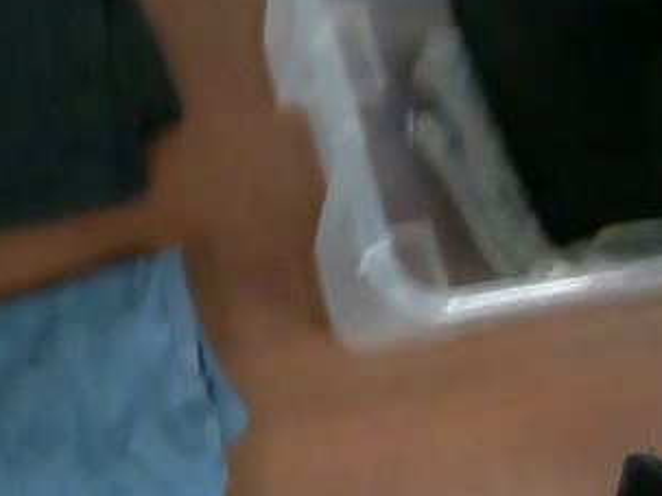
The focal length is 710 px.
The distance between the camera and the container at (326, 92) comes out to thirteen inches.
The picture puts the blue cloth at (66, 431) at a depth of thirteen inches.
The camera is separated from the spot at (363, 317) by fifteen inches.
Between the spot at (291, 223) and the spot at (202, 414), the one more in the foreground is the spot at (202, 414).
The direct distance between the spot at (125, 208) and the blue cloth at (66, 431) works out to six inches.
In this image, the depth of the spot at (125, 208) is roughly seventeen inches.
